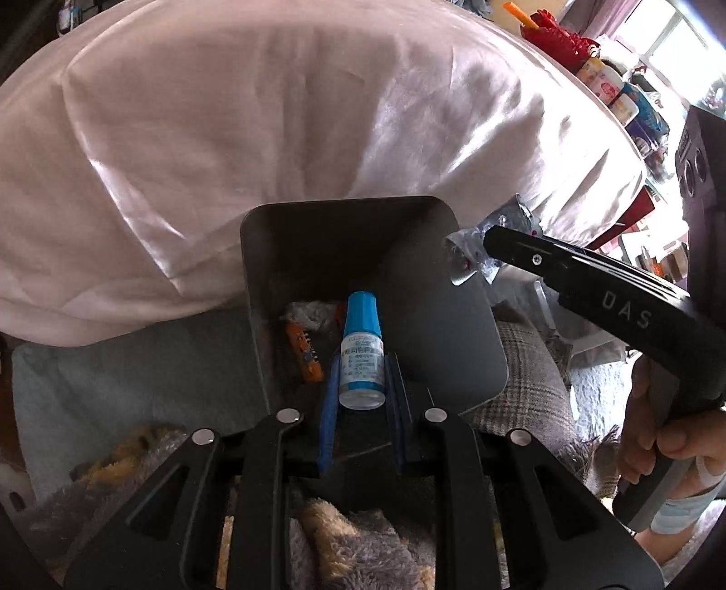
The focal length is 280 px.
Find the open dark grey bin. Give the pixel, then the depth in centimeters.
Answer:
(453, 317), 26.5 centimeters

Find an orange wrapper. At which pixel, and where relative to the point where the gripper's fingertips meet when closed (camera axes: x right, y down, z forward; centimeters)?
(305, 351), offset (-7.9, 4.6, 23.6)

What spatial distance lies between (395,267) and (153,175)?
278mm

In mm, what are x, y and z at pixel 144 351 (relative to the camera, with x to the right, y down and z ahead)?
(-311, 84, 299)

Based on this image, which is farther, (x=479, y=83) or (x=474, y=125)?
(x=474, y=125)

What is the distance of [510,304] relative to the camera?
448mm

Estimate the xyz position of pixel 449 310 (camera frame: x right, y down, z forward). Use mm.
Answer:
(85, 18, 270)

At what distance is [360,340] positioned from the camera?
0.118 metres

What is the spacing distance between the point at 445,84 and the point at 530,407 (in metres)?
0.318

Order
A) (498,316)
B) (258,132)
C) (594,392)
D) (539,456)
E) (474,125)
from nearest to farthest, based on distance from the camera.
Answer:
(539,456) → (258,132) → (474,125) → (498,316) → (594,392)

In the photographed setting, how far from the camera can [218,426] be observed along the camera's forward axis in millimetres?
310

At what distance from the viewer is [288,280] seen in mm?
333

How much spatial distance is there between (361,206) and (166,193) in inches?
6.10

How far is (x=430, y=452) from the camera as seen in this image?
2.54 inches

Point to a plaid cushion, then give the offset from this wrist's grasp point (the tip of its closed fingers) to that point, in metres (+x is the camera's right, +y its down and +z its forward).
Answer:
[531, 377], offset (0.204, 0.069, 0.156)

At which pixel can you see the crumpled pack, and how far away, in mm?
(472, 250), 154 mm

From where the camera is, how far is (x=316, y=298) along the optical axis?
0.386 m

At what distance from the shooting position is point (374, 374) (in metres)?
0.106

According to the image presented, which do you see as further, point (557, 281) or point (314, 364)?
point (314, 364)

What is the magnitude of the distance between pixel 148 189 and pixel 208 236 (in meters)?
0.070

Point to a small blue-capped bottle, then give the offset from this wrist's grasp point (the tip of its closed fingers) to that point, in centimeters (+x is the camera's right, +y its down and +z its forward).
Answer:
(362, 351), offset (-0.1, -1.0, -1.7)

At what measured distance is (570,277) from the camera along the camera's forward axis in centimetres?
7.8
